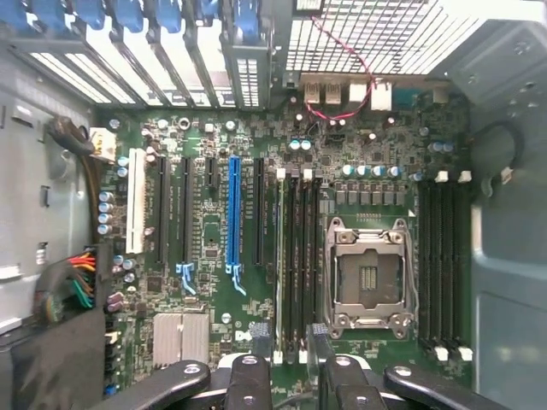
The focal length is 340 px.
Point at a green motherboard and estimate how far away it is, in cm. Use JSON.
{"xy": [314, 175], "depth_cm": 28.9}
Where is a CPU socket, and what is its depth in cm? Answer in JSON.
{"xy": [369, 290], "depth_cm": 28.7}
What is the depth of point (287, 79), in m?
0.267
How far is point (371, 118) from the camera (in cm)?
29.1
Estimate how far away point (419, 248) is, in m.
0.292
